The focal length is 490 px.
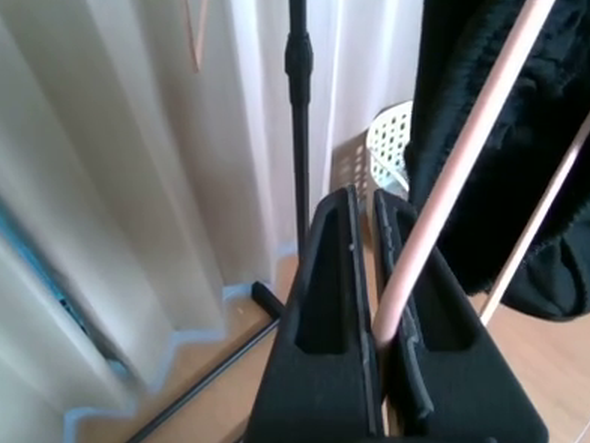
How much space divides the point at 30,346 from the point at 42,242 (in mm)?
264

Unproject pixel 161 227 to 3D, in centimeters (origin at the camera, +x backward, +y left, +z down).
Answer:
(-97.2, 25.7, 1.2)

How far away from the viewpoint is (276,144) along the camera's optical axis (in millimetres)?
1119

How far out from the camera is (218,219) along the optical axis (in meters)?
1.14

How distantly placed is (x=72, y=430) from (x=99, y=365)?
0.22 meters

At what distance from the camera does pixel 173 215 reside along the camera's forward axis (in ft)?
3.10

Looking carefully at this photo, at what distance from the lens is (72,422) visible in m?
1.16

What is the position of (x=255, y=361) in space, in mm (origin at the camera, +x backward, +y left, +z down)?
(-1245, 97, 353)

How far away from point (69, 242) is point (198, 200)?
293 millimetres

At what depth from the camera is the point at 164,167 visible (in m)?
0.89

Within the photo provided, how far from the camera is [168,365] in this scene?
1.26m

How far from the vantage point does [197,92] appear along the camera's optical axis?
2.846ft

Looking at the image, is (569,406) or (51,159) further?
(569,406)

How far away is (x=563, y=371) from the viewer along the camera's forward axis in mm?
1157

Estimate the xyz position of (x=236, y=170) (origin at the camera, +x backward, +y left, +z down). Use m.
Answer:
(-1.026, 0.119, -0.105)

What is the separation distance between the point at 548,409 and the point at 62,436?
1.12 m

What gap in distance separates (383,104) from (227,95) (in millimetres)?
484

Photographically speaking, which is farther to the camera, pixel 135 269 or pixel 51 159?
pixel 135 269

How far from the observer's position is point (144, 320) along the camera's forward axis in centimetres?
113.7

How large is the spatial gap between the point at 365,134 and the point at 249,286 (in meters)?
0.52
